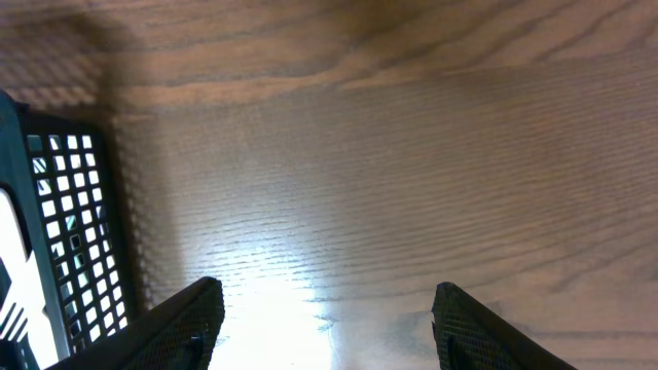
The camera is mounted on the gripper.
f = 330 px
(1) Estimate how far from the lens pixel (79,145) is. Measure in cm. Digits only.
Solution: 22.0
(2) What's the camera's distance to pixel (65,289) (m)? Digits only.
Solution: 0.188
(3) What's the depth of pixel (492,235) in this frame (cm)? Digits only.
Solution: 25.7
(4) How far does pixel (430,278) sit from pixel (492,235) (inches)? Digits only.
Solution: 2.3
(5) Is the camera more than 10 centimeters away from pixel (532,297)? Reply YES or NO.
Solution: YES
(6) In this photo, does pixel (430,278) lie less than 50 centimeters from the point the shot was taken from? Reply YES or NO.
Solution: YES
